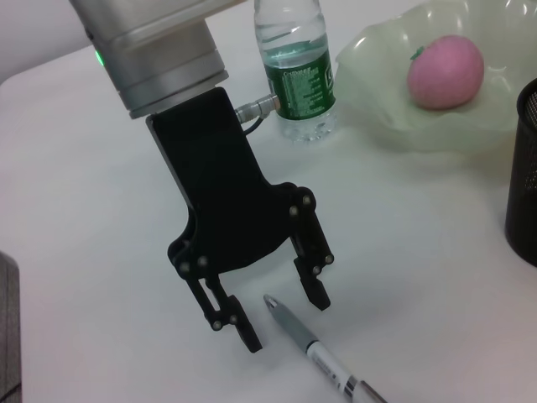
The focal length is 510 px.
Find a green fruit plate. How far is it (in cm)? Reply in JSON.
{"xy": [377, 93], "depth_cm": 49.7}
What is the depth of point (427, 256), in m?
0.356
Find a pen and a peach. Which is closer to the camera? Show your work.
Pen: pixel (310, 348), depth ≈ 31.1 cm
Peach: pixel (445, 72), depth ≈ 43.8 cm
Comparison: 31.1 < 43.8
Closer to the camera: pen
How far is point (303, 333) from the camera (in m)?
0.319
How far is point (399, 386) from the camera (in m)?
0.293
